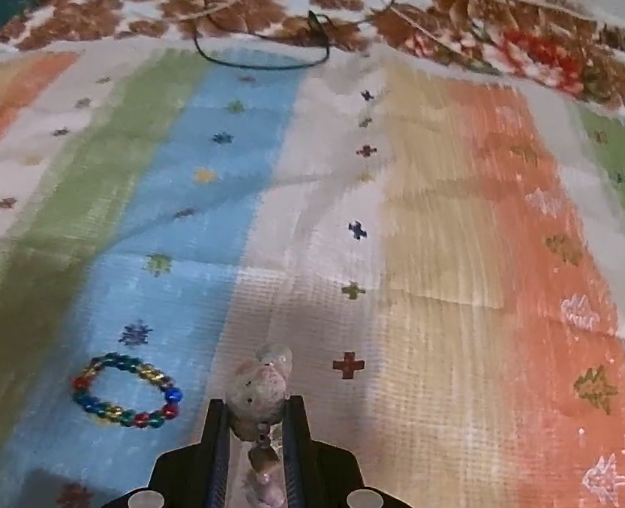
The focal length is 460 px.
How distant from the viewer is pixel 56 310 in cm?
29.3

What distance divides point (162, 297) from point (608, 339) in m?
0.343

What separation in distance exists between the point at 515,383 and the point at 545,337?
0.051 metres

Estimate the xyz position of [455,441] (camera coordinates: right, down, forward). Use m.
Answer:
(0.087, 0.108, 0.248)

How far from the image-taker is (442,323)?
305 mm

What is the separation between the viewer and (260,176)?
0.403m

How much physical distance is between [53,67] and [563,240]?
68.3 cm

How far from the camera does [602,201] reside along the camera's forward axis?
1.432 ft

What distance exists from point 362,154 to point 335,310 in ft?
0.604

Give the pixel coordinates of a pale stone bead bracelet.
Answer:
[261, 389]

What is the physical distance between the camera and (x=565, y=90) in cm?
60.6

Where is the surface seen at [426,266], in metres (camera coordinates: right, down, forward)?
(0.085, 0.008, 0.339)

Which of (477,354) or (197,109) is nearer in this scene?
(477,354)

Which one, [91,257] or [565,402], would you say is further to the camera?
[91,257]

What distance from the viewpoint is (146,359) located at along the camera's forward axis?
27.4 cm

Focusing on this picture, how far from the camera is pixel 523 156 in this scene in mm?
467

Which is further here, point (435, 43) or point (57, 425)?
point (435, 43)

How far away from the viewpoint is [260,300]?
1.015 ft
